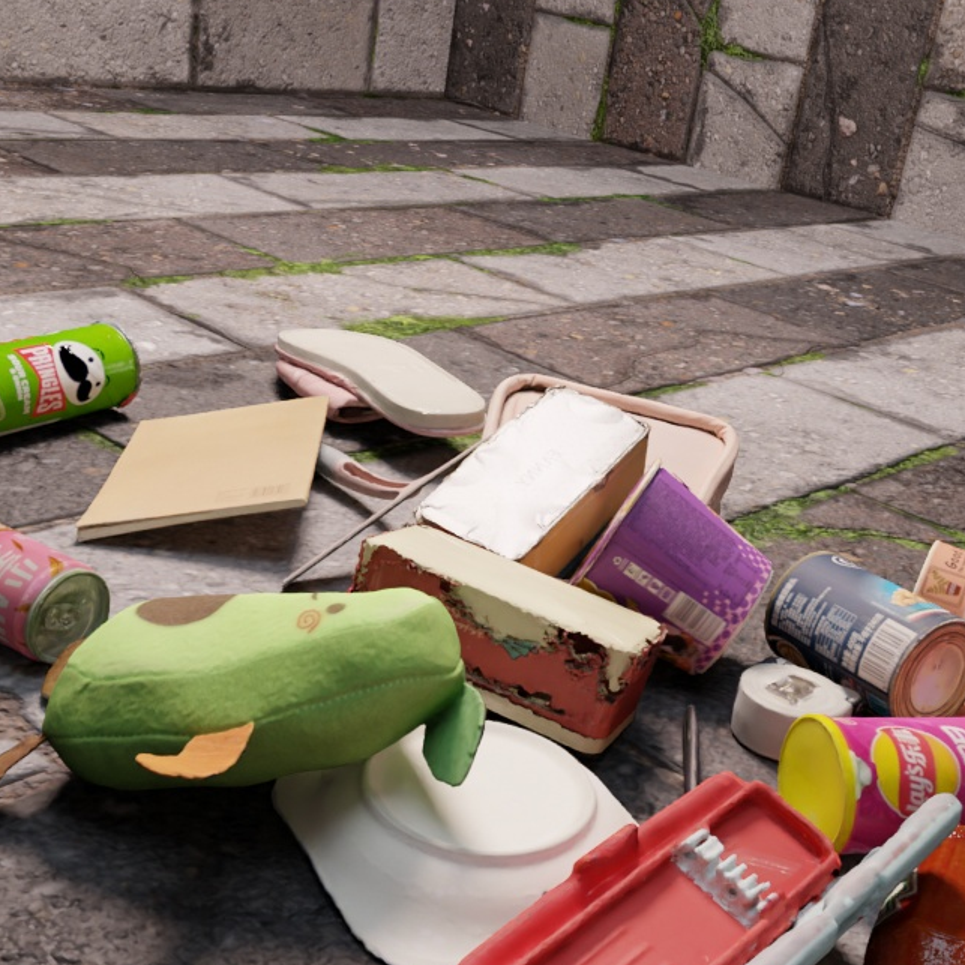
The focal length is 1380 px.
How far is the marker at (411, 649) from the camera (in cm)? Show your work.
Opposite edges: (328, 629), (457, 629)
Real span parallel to the image plane ≈ 7.5 cm
Span in the image = 457 − 328 = 129 px
Depth = focal length × real span ÷ span in the image = 1380 × 7.5 ÷ 129 = 80.2 cm
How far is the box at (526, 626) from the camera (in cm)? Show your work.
Opposite edges: (353, 574), (641, 699)
Real span parallel to the image plane ≈ 17.4 cm
Span in the image = √((641 − 353)² + (699 − 574)²) = 314 px
Depth = focal length × real span ÷ span in the image = 1380 × 17.4 ÷ 314 = 76.5 cm
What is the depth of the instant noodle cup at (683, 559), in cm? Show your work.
Opposite edges: (610, 522), (739, 630)
Real span parallel to the image plane ≈ 10.3 cm
Span in the image = √((739 − 610)² + (630 − 522)²) = 168 px
Depth = focal length × real span ÷ span in the image = 1380 × 10.3 ÷ 168 = 84.6 cm
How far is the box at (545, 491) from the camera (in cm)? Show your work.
Opposite edges: (610, 404), (482, 549)
Real span parallel to the image plane ≈ 12.5 cm
Span in the image = √((610 − 482)² + (549 − 404)²) = 193 px
Depth = focal length × real span ÷ span in the image = 1380 × 12.5 ÷ 193 = 89.4 cm
